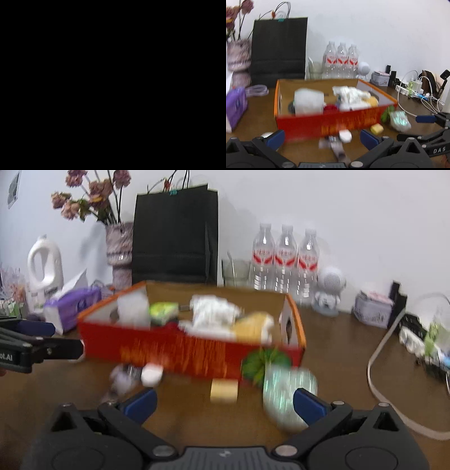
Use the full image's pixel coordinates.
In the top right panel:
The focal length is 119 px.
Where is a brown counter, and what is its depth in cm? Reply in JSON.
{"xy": [260, 121], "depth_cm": 28.9}
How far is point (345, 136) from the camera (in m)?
0.254
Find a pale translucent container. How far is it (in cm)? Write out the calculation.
Pixel: (309, 103)
Edges: (293, 101), (324, 100)
Apparent size = sqrt((324 - 293)^2 + (101 - 100)^2) = 31 px
Actual size ≈ 6.9 cm
Depth = focal length * actual size / apparent size = 119 * 6.9 / 31 = 26.5 cm
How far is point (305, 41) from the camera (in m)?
0.470
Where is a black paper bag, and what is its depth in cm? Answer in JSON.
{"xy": [279, 49], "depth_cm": 46.1}
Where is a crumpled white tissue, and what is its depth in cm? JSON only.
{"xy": [347, 91], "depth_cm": 32.9}
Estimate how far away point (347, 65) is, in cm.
62.2
